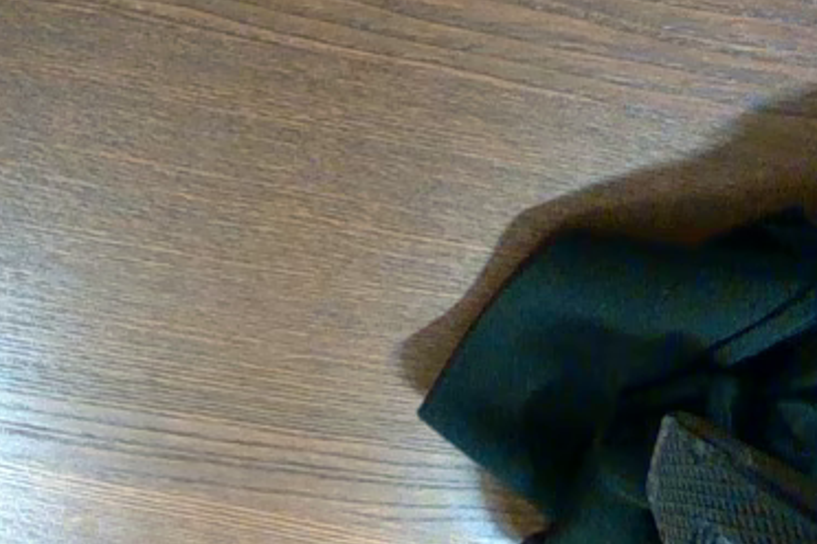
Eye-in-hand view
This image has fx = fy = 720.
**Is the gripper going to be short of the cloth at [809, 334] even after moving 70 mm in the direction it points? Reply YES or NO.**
YES

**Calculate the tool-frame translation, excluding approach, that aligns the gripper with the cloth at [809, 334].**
Right by 0.142 m, down by 0.050 m

